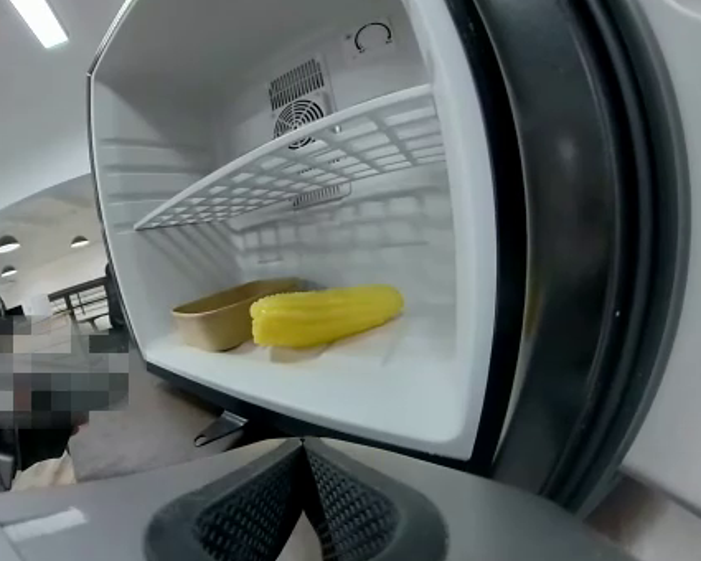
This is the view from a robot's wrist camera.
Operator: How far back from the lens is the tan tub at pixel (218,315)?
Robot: The camera is separated from the tan tub at pixel (218,315) by 23.0 cm.
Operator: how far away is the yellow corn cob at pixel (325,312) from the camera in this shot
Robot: Looking through the camera, the yellow corn cob at pixel (325,312) is about 22.2 cm away.
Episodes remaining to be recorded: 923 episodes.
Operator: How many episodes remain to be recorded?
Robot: 923 episodes
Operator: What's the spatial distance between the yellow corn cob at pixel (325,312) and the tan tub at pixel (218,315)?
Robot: As the crow flies, the yellow corn cob at pixel (325,312) to the tan tub at pixel (218,315) is 11.3 cm.
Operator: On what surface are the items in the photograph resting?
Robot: The items are resting on the white floor of an open refrigerator compartment.
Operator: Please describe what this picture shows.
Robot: The picture shows a gripper in front of an open white compartment containing a yellow corn cob and a tan rectangular container beneath a white grid shelf.
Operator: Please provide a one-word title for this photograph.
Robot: Refrigerator
